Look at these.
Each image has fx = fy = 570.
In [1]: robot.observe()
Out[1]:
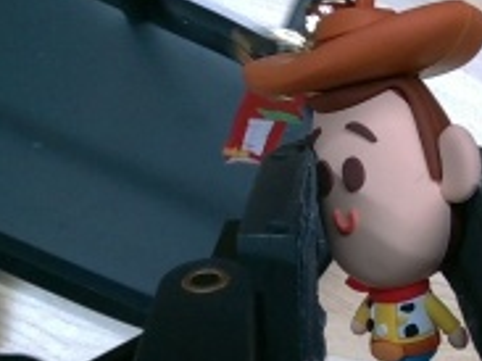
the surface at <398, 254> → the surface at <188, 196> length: 0.23 m
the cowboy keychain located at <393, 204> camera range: 0.09 m
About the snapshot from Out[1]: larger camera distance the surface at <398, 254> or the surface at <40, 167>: the surface at <40, 167>
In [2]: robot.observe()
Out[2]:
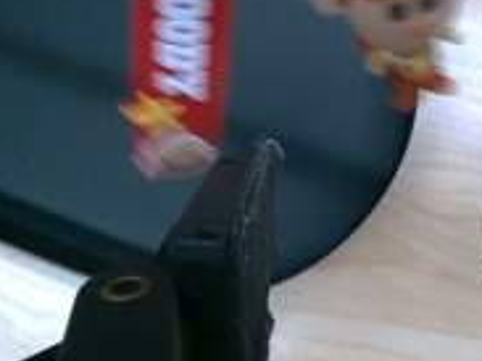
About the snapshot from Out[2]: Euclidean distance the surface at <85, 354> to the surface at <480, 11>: 0.20 m
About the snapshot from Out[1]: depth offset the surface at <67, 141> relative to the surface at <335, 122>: 0.22 m
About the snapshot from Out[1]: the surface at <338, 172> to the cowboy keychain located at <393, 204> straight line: 0.01 m
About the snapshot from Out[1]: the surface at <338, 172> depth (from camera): 0.10 m
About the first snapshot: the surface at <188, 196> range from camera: 0.31 m
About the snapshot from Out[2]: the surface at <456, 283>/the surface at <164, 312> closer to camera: the surface at <164, 312>
